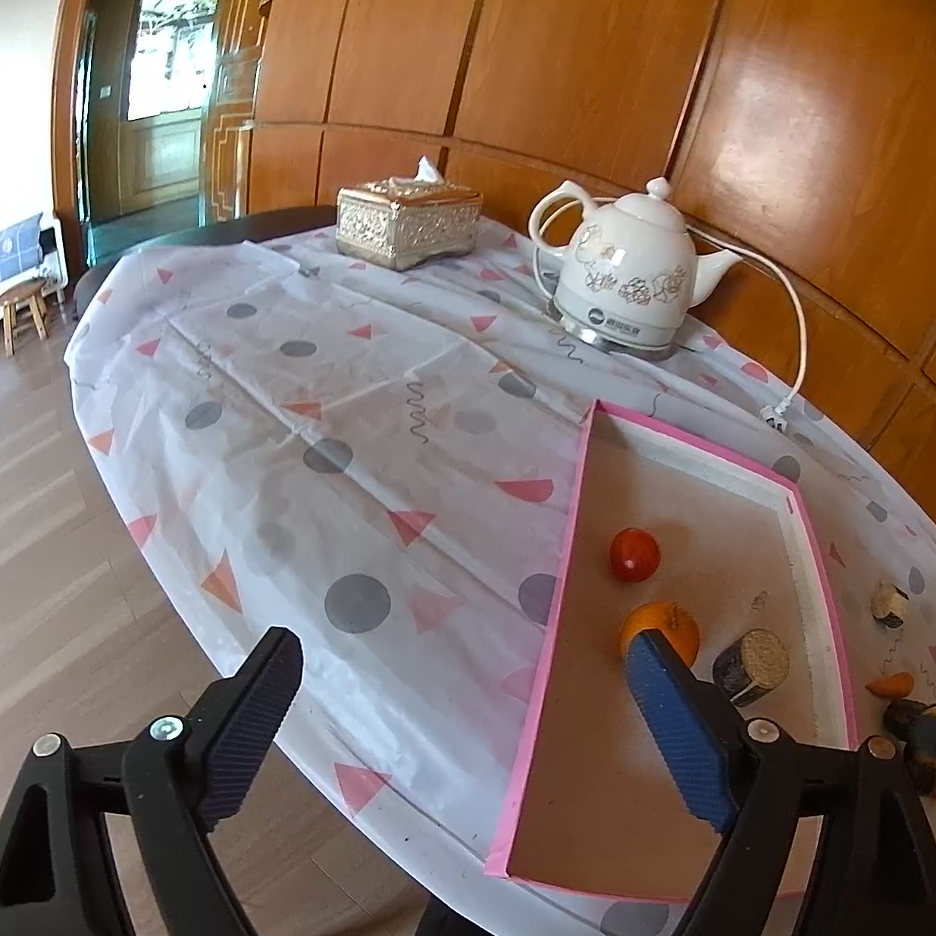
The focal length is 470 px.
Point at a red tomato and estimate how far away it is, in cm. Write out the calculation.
Position in the image: (633, 555)
Edge pixels: (635, 527), (635, 583)
Size in the image = 583 − 527 = 56 px
Physical size ≈ 3.0 cm
Depth = focal length × physical size ÷ size in the image = 470 × 3.0 ÷ 56 = 25.2 cm
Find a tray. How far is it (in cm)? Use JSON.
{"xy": [546, 657], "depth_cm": 17.9}
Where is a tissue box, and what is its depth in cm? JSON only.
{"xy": [408, 221], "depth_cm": 48.1}
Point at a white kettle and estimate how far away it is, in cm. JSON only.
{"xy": [626, 286], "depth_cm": 41.1}
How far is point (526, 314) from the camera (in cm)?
48.3
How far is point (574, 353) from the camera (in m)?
0.423
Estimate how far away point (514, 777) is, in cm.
15.4
